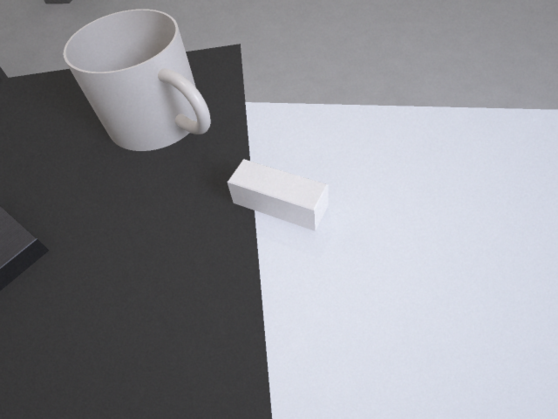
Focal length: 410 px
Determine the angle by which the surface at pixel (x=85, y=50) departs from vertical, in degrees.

Around 0 degrees

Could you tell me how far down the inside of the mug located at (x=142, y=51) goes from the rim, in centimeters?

Around 7.1 centimeters

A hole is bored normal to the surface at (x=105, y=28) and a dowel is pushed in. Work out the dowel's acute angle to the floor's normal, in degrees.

Around 90 degrees

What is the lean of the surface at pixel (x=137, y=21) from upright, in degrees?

Around 0 degrees

